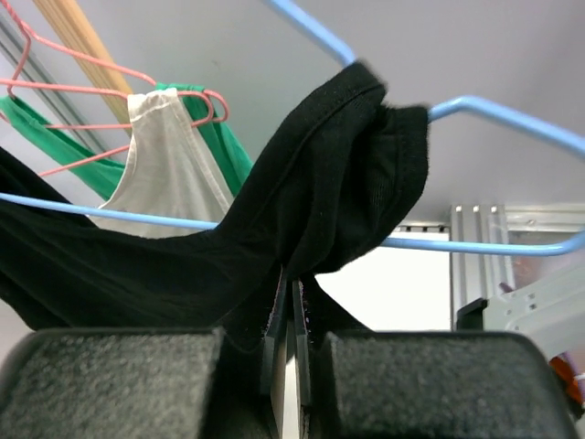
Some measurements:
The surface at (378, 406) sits 3.0 centimeters from the camera.
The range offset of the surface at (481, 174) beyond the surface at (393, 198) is 48.3 centimeters.
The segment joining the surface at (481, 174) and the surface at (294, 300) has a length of 59.9 centimeters.
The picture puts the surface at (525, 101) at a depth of 48.5 centimeters.
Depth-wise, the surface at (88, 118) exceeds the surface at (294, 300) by 63.0 centimeters.
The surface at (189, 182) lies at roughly 42.6 centimeters from the camera.
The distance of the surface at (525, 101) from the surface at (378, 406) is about 57.9 centimeters.
